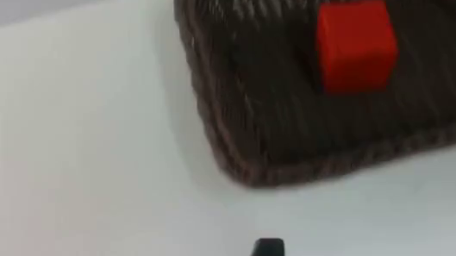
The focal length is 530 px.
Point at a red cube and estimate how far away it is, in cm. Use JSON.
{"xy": [357, 41], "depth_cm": 37.9}
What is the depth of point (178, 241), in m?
0.384
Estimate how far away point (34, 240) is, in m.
0.382
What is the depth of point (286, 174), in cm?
33.2
